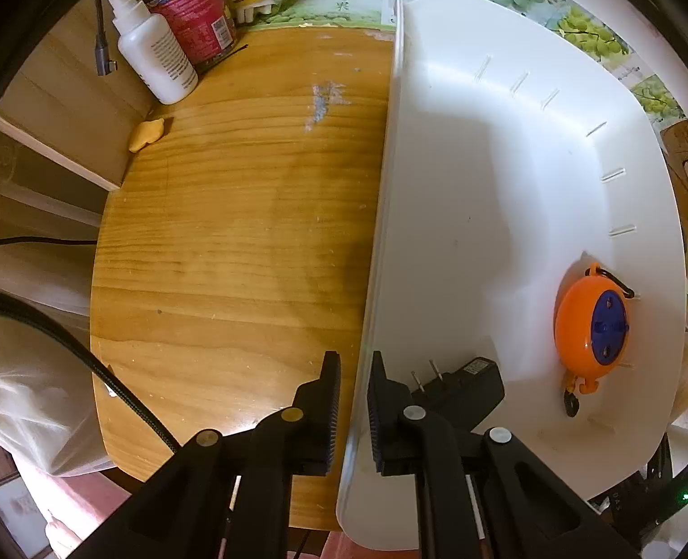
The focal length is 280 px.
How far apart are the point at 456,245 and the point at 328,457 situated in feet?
0.484

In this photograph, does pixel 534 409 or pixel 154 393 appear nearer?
pixel 534 409

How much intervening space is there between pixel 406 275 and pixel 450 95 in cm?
15.8

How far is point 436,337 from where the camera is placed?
0.162 meters

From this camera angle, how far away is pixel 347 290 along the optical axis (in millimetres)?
196

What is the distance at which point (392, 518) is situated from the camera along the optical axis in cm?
14.1

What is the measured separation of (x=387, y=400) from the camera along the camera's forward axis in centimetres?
8.4

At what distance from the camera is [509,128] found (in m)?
0.176

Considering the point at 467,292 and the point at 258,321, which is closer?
the point at 467,292

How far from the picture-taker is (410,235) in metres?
0.169

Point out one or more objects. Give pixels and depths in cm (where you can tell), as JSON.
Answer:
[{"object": "black plug adapter", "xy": [466, 386], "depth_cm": 13.5}, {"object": "long white plastic bin", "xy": [484, 191], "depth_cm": 17.2}, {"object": "white bottle", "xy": [155, 56]}, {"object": "round wooden table", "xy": [236, 258], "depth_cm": 19.6}, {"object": "red can", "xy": [196, 24]}]

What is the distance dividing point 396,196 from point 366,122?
0.090 metres

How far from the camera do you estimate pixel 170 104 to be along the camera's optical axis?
8.14 inches

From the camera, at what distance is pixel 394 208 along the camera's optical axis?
17.0 cm

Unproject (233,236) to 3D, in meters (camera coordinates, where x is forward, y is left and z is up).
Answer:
(0.198, 0.085, 0.033)

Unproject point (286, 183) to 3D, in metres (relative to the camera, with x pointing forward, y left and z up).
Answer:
(0.202, 0.045, 0.075)

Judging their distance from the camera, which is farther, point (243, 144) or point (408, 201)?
point (243, 144)

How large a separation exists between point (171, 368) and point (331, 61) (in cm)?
32.1
